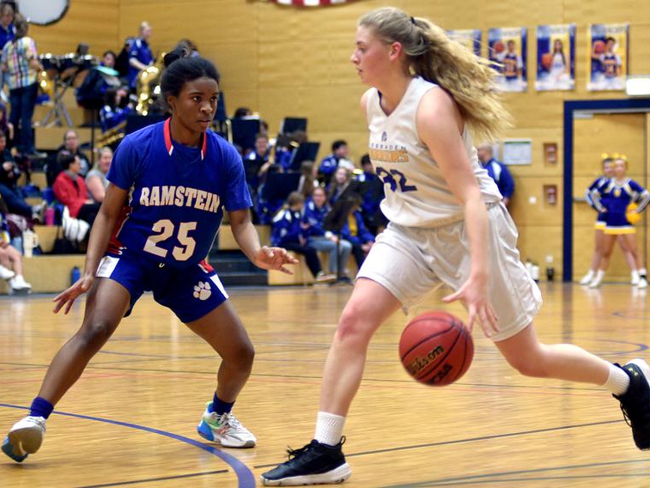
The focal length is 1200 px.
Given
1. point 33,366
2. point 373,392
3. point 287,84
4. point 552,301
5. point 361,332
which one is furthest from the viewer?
point 287,84

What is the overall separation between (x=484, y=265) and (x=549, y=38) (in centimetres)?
1685

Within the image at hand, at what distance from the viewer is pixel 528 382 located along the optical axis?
6.76 m

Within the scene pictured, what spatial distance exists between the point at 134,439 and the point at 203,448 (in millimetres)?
332

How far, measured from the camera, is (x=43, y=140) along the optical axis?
19096mm

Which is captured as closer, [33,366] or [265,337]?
[33,366]

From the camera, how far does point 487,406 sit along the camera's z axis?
581 centimetres

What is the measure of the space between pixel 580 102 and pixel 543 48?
110cm

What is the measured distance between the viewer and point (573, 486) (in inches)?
154

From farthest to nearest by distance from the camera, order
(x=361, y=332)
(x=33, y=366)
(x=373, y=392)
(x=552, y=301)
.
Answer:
(x=552, y=301) → (x=33, y=366) → (x=373, y=392) → (x=361, y=332)

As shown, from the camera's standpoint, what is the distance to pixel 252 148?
1923 centimetres

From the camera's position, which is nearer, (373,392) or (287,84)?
(373,392)

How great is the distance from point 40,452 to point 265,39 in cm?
1805

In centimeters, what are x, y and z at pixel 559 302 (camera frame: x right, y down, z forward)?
(275, 69, 1410)

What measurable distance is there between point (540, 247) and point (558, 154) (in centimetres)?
159

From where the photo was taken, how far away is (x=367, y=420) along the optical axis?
5436mm

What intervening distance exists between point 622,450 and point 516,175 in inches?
633

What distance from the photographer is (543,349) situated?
4354 millimetres

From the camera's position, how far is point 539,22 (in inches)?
795

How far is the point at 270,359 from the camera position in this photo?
26.4 ft

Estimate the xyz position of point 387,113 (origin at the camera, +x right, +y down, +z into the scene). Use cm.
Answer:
(22, -46, 425)

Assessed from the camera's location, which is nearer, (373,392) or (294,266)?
(373,392)

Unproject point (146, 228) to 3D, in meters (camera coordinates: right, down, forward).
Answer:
(-0.70, -0.06, 4.76)
